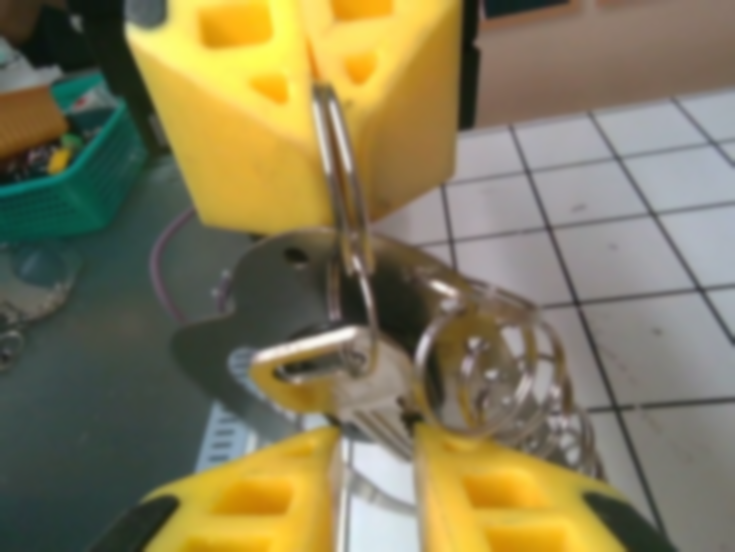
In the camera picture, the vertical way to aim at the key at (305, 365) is up.
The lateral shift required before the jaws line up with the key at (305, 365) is 12 mm left.
